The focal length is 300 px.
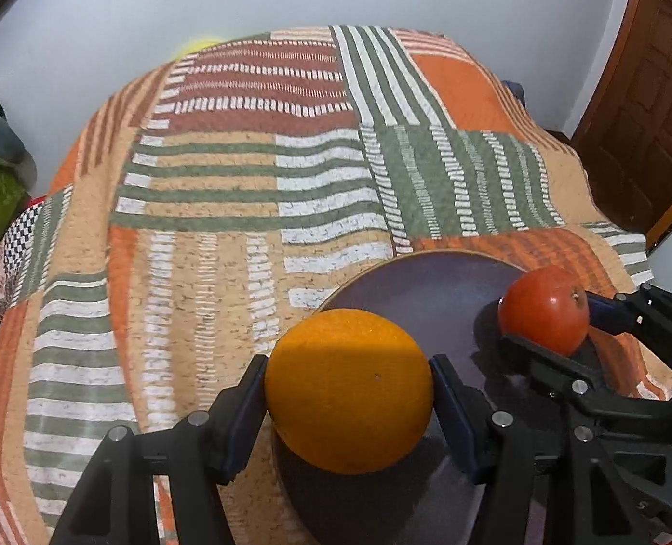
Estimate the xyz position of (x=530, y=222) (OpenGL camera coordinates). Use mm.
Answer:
(194, 53, -248)

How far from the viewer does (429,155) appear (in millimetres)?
248

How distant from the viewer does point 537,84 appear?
43.95 inches

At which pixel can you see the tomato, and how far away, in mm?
(544, 311), 104 mm

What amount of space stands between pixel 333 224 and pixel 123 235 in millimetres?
143

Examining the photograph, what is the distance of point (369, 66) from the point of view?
0.987 feet

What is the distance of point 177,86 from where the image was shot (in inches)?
8.85

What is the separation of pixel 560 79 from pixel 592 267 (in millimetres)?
1814

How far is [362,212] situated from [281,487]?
176 mm

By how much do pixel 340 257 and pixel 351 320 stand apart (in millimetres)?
93

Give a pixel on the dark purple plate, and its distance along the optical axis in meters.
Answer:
(423,287), 0.161 meters

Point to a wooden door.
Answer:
(660, 118)

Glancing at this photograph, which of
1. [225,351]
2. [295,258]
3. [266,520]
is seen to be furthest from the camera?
[295,258]

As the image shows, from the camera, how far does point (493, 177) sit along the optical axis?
0.812 ft

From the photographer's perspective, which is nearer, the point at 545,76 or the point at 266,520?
the point at 266,520

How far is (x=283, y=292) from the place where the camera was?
175 mm

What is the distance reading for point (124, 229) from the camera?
153mm

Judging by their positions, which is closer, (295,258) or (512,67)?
(295,258)

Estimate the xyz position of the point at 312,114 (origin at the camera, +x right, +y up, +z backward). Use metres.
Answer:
(-0.024, 0.153, -0.258)

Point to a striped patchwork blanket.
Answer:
(255, 166)

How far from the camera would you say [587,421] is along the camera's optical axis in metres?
0.065
